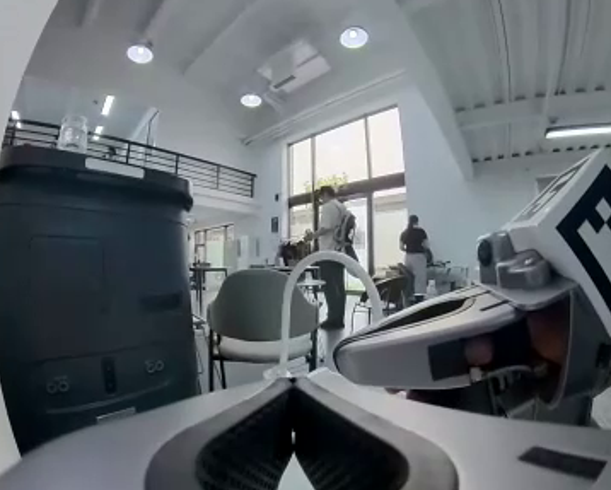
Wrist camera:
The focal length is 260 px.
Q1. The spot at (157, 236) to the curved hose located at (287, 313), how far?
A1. 0.4 metres

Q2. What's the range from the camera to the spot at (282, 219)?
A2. 6.8 metres

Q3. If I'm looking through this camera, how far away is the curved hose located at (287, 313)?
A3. 0.5 metres

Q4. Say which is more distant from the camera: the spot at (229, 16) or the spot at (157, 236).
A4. the spot at (229, 16)

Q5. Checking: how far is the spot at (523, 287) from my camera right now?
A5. 0.1 metres

